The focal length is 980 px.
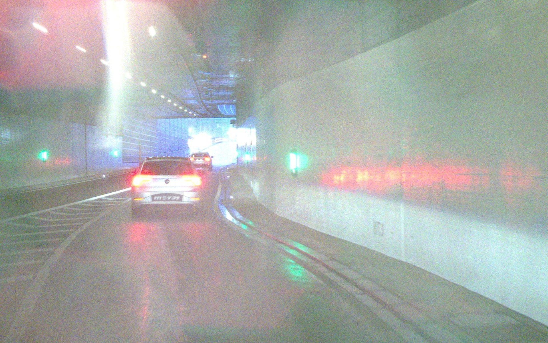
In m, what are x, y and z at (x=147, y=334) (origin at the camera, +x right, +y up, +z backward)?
(-1.09, -1.44, -8.52)

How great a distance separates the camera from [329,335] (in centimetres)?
841

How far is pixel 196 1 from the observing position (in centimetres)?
2290

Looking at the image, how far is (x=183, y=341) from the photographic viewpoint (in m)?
8.14

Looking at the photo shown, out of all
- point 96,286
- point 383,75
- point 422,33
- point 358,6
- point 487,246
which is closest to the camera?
point 487,246

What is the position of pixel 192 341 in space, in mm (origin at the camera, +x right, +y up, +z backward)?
(-664, -1428, -8113)

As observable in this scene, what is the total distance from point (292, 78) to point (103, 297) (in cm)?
1199

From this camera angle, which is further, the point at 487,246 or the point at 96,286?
the point at 96,286

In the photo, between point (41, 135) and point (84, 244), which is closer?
point (84, 244)

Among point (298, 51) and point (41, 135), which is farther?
point (41, 135)

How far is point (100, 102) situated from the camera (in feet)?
196

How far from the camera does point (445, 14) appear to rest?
11366mm

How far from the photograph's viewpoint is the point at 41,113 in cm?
4341

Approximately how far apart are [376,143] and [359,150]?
4.32 feet

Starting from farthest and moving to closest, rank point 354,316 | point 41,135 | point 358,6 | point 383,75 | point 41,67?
point 41,135 → point 41,67 → point 358,6 → point 383,75 → point 354,316

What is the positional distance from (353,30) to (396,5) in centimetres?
275

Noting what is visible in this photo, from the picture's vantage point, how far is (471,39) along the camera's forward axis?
10371mm

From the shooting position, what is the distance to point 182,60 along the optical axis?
37.7 m

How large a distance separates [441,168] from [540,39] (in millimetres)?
3229

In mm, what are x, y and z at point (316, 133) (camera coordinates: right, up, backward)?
(871, 671, -19201)

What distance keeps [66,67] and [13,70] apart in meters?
2.21

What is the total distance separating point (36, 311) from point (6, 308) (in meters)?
0.38

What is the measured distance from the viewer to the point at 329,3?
17.9 m
